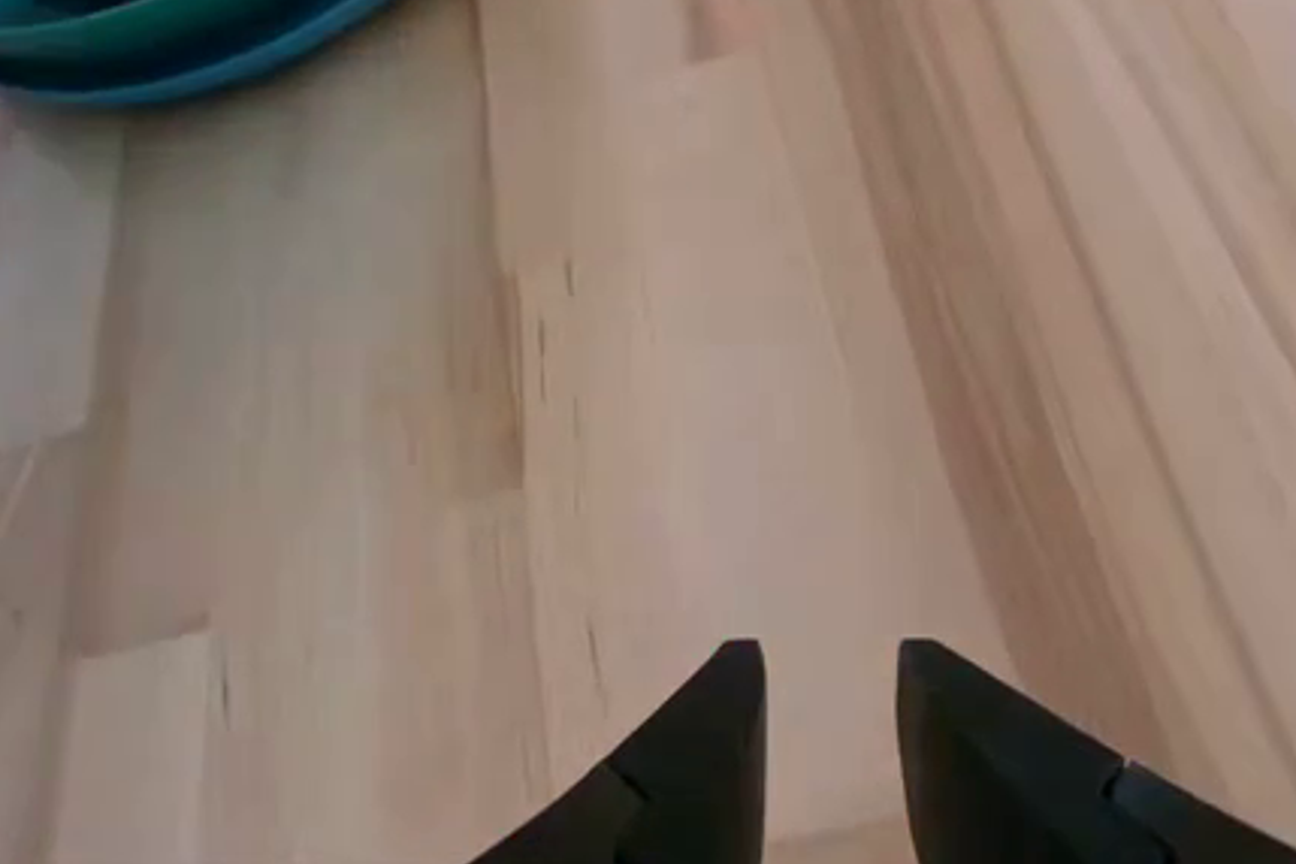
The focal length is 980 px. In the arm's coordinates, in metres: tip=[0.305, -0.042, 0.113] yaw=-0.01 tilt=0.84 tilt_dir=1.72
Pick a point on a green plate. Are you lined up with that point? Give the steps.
Green plate: pixel (131, 31)
Spot straight below the gripper: (893, 830)
Error right in the picture ≈ -0.232 m
Error up in the picture ≈ 0.252 m
Picture right, in the arm's axes = (cos(yaw), sin(yaw)) = (cos(-0.01), sin(-0.01)) = (1.000, -0.010)
Picture up, in the arm's axes = (-sin(yaw), cos(yaw)) = (0.010, 1.000)
Move = error right * picture right + error up * picture up = -0.232 * (1.000, -0.010) + 0.252 * (0.010, 1.000) = (-0.229, 0.254) m
Target = tip + move = (0.305, -0.042) + (-0.229, 0.254) = (0.076, 0.212) m
Distance to move = sqrt((-0.229)^2 + 0.254^2) = 0.342 m
Lined up (within 0.02 m)? 0.342 >= 0.02, so no
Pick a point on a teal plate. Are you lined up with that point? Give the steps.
Teal plate: pixel (252, 49)
Spot straight below the gripper: (893, 830)
Error right in the picture ≈ -0.198 m
Error up in the picture ≈ 0.254 m
Picture right, in the arm's axes = (cos(yaw), sin(yaw)) = (cos(-0.01), sin(-0.01)) = (1.000, -0.010)
Picture up, in the arm's axes = (-sin(yaw), cos(yaw)) = (0.010, 1.000)
Move = error right * picture right + error up * picture up = -0.198 * (1.000, -0.010) + 0.254 * (0.010, 1.000) = (-0.195, 0.256) m
Target = tip + move = (0.305, -0.042) + (-0.195, 0.256) = (0.110, 0.214) m
Distance to move = sqrt((-0.195)^2 + 0.256^2) = 0.322 m
Lined up (within 0.02 m)? 0.322 >= 0.02, so no
